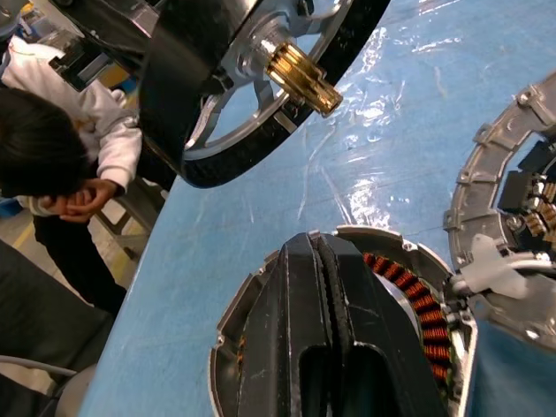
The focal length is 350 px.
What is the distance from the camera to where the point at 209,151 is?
4.40 inches

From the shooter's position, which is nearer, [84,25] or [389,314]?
[389,314]

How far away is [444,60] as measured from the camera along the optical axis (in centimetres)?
27.9

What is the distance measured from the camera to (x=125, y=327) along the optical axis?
0.21 meters

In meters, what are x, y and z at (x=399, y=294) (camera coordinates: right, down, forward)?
(0.044, 0.031, 0.126)

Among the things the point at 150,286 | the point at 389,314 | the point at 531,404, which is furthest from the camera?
the point at 150,286

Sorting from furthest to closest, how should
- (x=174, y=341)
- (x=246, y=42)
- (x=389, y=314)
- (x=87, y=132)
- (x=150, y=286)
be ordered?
(x=87, y=132), (x=150, y=286), (x=174, y=341), (x=246, y=42), (x=389, y=314)

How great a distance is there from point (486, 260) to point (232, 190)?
0.636 feet

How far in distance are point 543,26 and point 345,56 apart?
0.23 metres

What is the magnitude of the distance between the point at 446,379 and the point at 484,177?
68mm

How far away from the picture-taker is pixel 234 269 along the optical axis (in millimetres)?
207

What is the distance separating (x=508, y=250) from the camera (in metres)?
0.11

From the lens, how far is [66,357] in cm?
71.3

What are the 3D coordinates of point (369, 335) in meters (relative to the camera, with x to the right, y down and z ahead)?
(0.016, 0.022, 0.060)

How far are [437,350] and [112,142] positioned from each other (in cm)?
92.7

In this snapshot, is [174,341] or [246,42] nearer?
[246,42]

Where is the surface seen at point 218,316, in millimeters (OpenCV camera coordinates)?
(-32, 58, 186)

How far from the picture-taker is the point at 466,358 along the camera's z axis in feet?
0.33

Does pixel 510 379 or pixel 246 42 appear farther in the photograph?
pixel 510 379

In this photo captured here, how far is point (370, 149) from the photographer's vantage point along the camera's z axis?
0.783ft

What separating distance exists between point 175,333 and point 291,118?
133mm

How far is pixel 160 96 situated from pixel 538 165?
0.374 ft

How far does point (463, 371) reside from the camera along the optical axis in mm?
98
